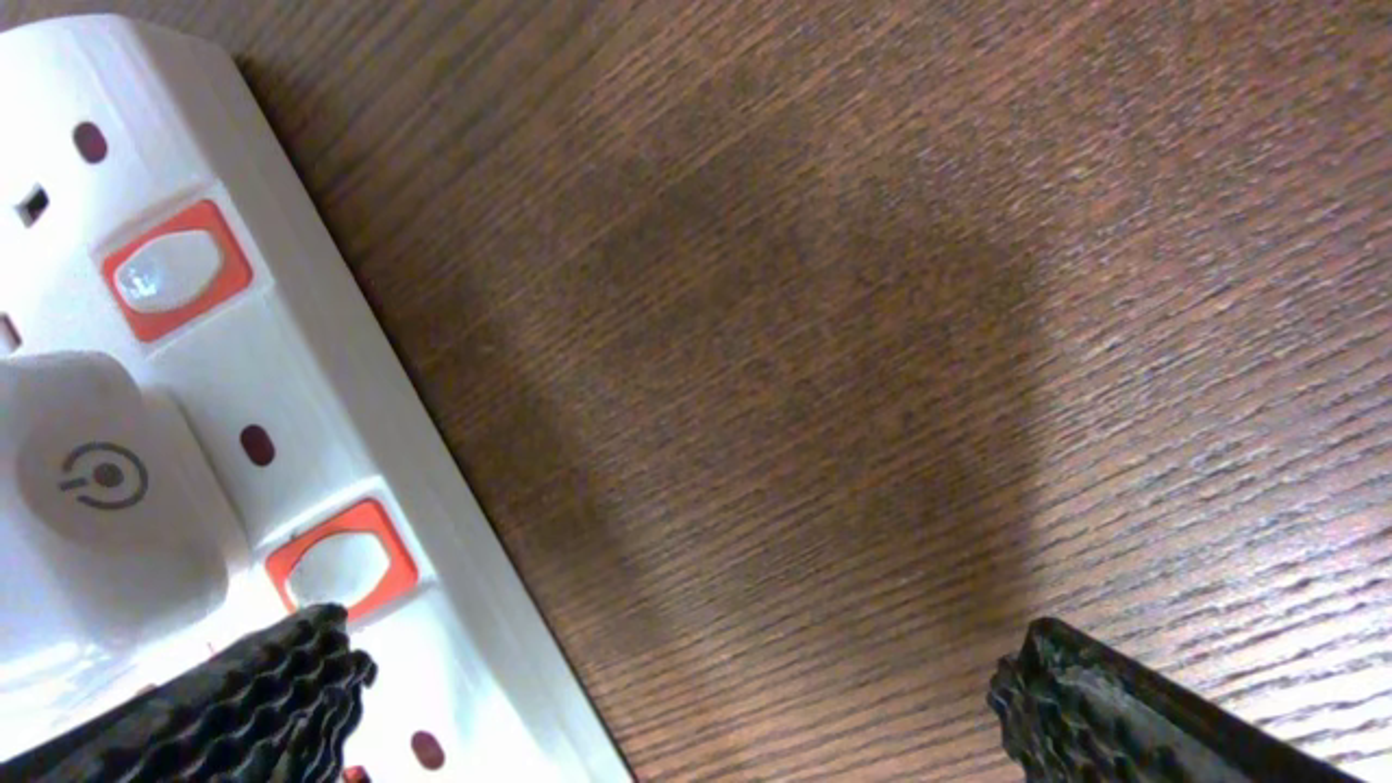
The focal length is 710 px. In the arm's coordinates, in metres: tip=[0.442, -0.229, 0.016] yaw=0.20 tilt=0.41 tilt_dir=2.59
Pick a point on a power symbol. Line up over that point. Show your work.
Power symbol: at (98, 490)
Where the gripper would land: (732, 579)
Offset right in the image ≈ -0.072 m
Offset up in the image ≈ 0.021 m
Image right, in the arm's axes = (cos(yaw), sin(yaw)) = (cos(0.20), sin(0.20)) = (0.980, 0.199)
Image up, in the arm's axes = (-sin(yaw), cos(yaw)) = (-0.199, 0.980)
Move = offset right * image right + offset up * image up = -0.072 * (0.980, 0.199) + 0.021 * (-0.199, 0.980) = (-0.075, 0.006) m
New position = tip + move = (0.442, -0.229) + (-0.075, 0.006) = (0.367, -0.223) m
Length of the move = sqrt((-0.075)^2 + 0.006^2) = 0.075 m
Already lined up (within 0.02 m)? 0.075 >= 0.02, so no
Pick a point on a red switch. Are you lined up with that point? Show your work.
Red switch: at (344, 560)
Where the gripper would land: (732, 579)
Offset right in the image ≈ -0.057 m
Offset up in the image ≈ 0.004 m
Image right, in the arm's axes = (cos(yaw), sin(yaw)) = (cos(0.20), sin(0.20)) = (0.980, 0.199)
Image up, in the arm's axes = (-sin(yaw), cos(yaw)) = (-0.199, 0.980)
Move = offset right * image right + offset up * image up = -0.057 * (0.980, 0.199) + 0.004 * (-0.199, 0.980) = (-0.057, -0.007) m
New position = tip + move = (0.442, -0.229) + (-0.057, -0.007) = (0.385, -0.236) m
Length of the move = sqrt((-0.057)^2 + (-0.007)^2) = 0.057 m
Lined up (within 0.02 m)? 0.057 >= 0.02, so no
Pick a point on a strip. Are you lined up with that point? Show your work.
Strip: at (470, 577)
Where the gripper would land: (732, 579)
Offset right in the image ≈ -0.042 m
Offset up in the image ≈ -0.001 m
Image right, in the arm's axes = (cos(yaw), sin(yaw)) = (cos(0.20), sin(0.20)) = (0.980, 0.199)
Image up, in the arm's axes = (-sin(yaw), cos(yaw)) = (-0.199, 0.980)
Move = offset right * image right + offset up * image up = -0.042 * (0.980, 0.199) + (-0.001) * (-0.199, 0.980) = (-0.041, -0.009) m
New position = tip + move = (0.442, -0.229) + (-0.041, -0.009) = (0.401, -0.238) m
Length of the move = sqrt((-0.041)^2 + (-0.009)^2) = 0.042 m
Lined up (within 0.02 m)? 0.042 >= 0.02, so no
